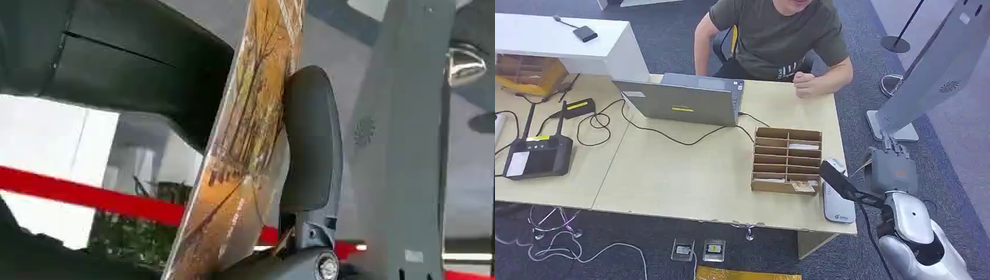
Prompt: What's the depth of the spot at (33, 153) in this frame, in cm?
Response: 247 centimeters

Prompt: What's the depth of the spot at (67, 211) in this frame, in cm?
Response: 249 centimeters

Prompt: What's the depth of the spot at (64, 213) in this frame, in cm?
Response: 249 centimeters

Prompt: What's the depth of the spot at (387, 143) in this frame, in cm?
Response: 121 centimeters

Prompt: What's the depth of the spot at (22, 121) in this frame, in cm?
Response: 247 centimeters

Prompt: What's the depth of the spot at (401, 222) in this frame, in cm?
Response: 116 centimeters

